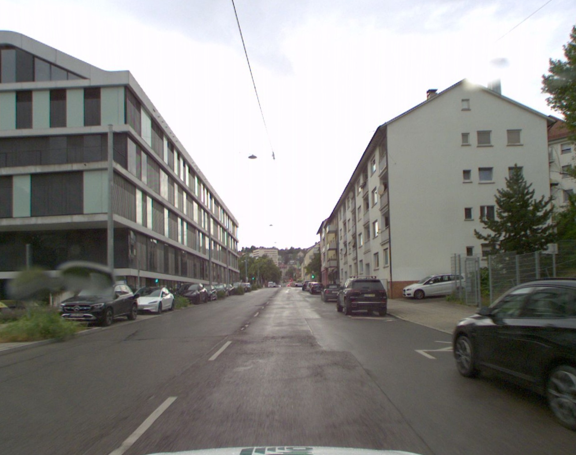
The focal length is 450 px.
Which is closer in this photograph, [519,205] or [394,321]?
[394,321]

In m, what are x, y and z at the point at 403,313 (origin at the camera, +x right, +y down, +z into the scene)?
(5.51, 4.13, 21.25)

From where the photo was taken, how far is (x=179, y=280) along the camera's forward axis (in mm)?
46677

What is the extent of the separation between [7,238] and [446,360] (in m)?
34.6

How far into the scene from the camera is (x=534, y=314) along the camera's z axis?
19.0 ft

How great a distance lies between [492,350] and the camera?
6377mm

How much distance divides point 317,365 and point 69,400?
449 cm

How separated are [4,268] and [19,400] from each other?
32024 mm

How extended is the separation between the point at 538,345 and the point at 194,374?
547cm

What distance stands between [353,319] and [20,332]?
1293 centimetres

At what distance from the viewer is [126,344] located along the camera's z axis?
41.2 feet

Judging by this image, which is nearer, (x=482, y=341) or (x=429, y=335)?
(x=482, y=341)

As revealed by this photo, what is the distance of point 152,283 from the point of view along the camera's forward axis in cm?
3906

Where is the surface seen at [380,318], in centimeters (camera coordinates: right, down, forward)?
(411, 409, 1992)

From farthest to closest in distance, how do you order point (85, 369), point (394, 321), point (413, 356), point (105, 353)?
point (394, 321), point (105, 353), point (413, 356), point (85, 369)

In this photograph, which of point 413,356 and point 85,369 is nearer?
point 85,369

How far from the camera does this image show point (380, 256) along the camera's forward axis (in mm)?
36750

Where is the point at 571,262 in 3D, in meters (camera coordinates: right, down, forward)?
(14.76, 1.89, 23.86)

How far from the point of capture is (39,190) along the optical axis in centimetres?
3120

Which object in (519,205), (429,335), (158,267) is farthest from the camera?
(158,267)

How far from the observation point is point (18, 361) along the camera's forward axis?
9926 millimetres

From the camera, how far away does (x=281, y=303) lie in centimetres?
3349

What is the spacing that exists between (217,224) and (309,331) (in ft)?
208
